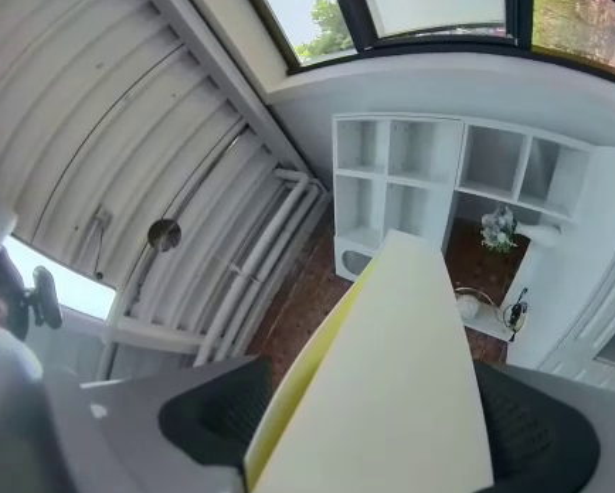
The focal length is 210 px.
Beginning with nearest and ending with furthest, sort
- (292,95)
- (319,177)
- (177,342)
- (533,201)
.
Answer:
(533,201) < (292,95) < (177,342) < (319,177)

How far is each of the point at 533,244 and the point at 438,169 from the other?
61.2 cm

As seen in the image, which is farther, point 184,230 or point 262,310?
point 262,310

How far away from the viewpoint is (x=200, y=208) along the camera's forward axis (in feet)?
5.36

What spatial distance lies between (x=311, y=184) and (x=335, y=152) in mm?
803

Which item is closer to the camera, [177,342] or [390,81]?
[390,81]

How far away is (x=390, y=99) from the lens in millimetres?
914

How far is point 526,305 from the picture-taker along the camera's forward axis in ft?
2.04

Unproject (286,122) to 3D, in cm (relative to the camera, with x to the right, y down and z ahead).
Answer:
(-19.9, -97.5, 160.5)

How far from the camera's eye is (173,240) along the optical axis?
3.884 ft

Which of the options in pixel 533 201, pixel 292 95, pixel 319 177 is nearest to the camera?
pixel 533 201

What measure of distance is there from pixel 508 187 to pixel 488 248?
499 millimetres

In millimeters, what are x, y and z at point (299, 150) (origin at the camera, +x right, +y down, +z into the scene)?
(-95, -851, 1860)

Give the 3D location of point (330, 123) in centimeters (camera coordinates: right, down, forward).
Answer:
(12.4, -83.2, 134.5)

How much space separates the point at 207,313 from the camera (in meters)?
1.86

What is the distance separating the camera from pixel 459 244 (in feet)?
4.14

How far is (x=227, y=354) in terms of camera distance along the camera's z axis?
5.548ft

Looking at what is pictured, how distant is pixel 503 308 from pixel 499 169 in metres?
0.79

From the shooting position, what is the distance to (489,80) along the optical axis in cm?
51.1

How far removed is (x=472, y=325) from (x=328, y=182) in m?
1.73

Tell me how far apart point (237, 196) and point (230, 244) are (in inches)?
16.52

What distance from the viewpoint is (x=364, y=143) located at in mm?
1157

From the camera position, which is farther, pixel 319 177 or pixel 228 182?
pixel 319 177
